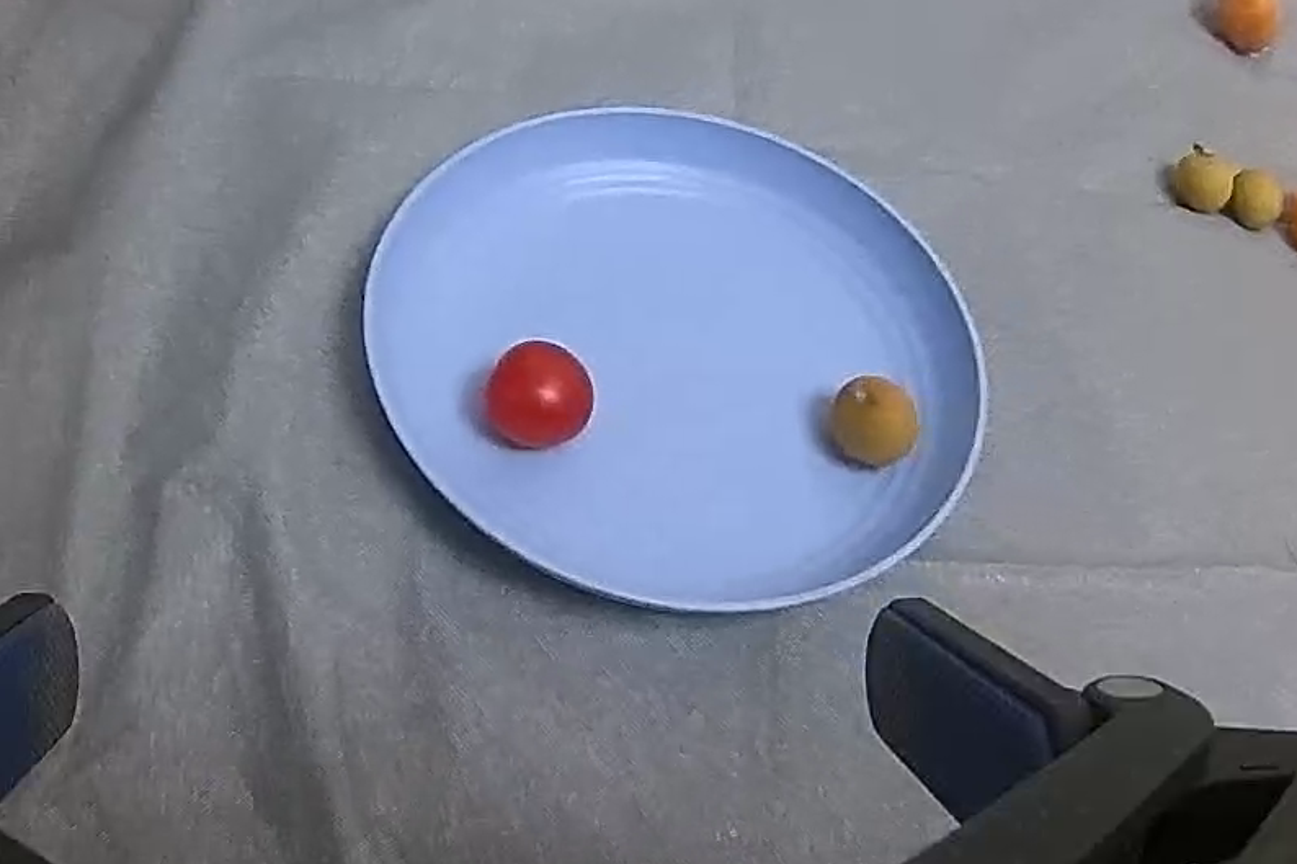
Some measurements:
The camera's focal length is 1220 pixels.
Seen from the camera, is the motion right or left when the hand shifts sideways from where the brown round fruit near (873, 418) is to where the red cherry tomato near (536, 392) is? Left.
To widen the gap between the brown round fruit near (873, 418) and the red cherry tomato near (536, 392) by moving only the red cherry tomato near (536, 392), should it be shoved right or left in the image? Left.
